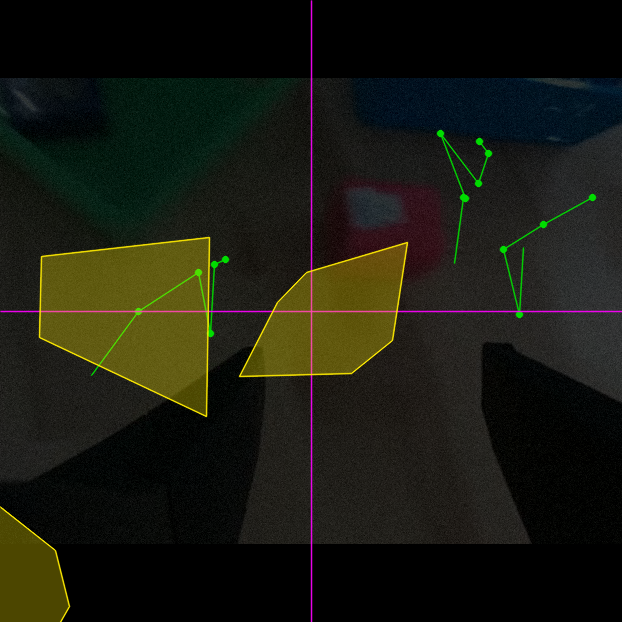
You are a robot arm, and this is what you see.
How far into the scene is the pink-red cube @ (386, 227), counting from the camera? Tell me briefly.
19.6 cm from the camera.

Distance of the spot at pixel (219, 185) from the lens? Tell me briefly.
I'd estimate 21.9 cm.

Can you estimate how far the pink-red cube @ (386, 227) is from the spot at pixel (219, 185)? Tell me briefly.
Roughly 7.3 cm.

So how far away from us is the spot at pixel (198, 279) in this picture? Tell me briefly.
20.5 cm or so.

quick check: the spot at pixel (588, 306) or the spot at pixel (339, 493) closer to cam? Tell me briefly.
Pretty sure it's the spot at pixel (339, 493).

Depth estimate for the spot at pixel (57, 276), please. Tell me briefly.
19.2 cm or so.

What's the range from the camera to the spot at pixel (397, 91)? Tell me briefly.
The spot at pixel (397, 91) sits about 21.2 cm away.

